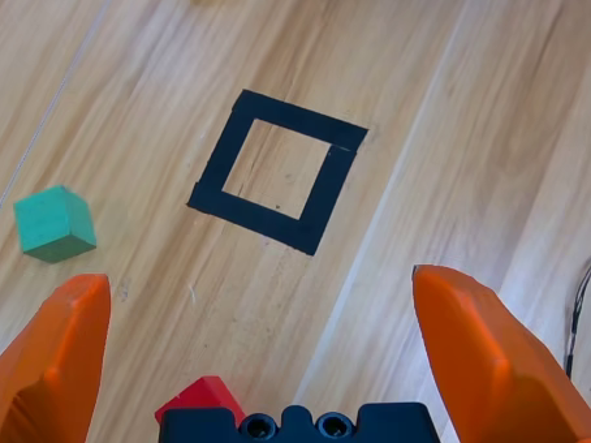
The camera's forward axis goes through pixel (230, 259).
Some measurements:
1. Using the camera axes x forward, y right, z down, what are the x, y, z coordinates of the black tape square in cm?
36.4, 5.1, -1.9
